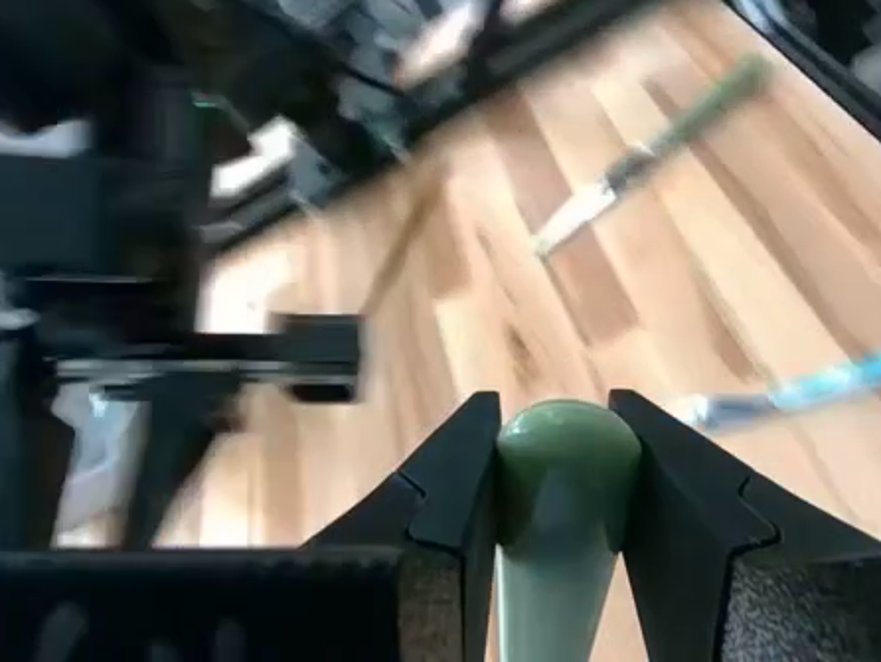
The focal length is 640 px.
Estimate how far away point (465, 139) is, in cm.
58.3
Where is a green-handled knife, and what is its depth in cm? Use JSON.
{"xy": [733, 89], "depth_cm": 46.3}
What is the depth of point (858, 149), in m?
0.395
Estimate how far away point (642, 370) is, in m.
0.383
